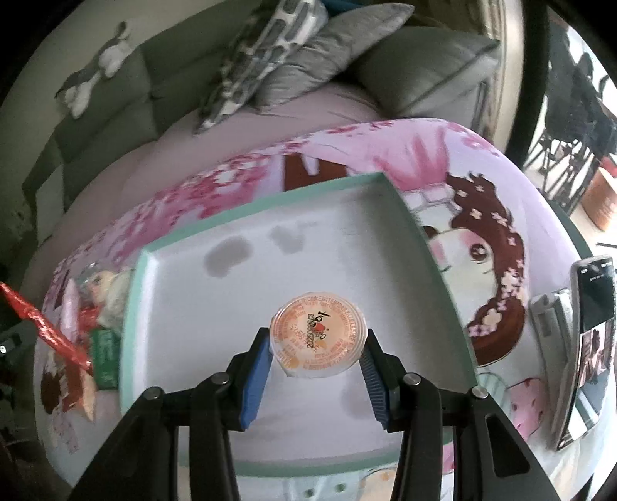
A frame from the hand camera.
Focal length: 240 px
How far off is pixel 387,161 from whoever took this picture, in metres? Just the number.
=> 0.264
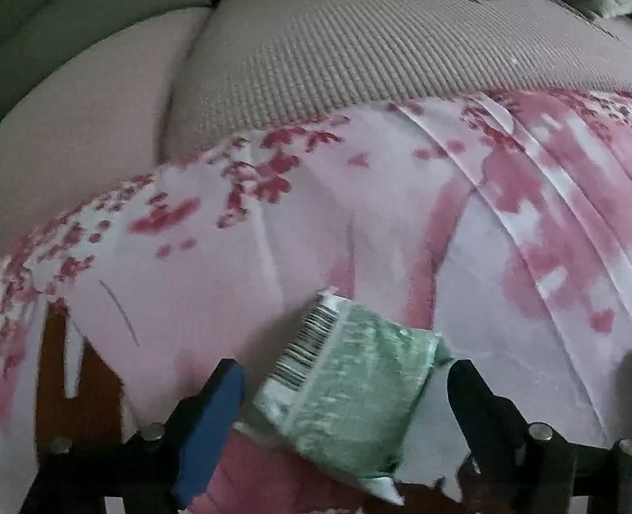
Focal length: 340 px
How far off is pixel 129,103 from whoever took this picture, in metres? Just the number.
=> 0.333
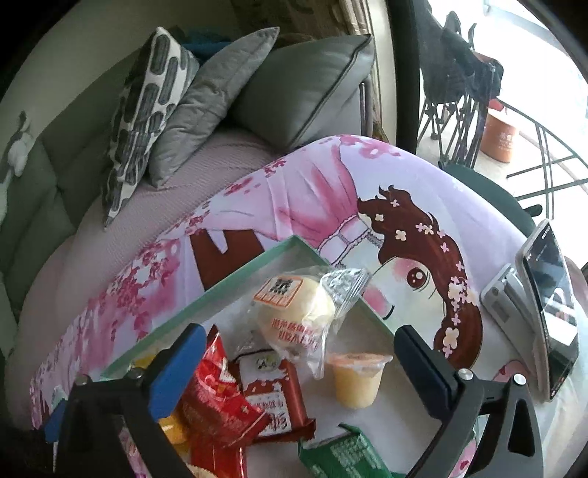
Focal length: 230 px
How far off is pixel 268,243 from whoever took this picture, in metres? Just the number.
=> 0.246
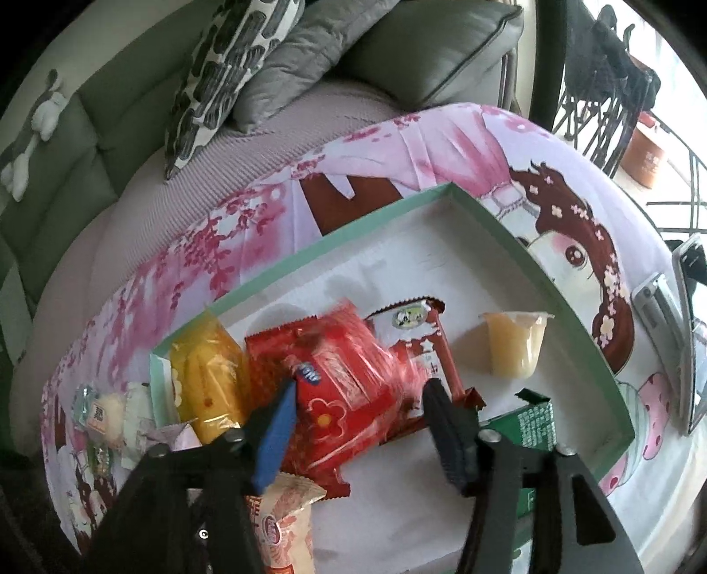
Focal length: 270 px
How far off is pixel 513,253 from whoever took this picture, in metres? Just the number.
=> 0.166
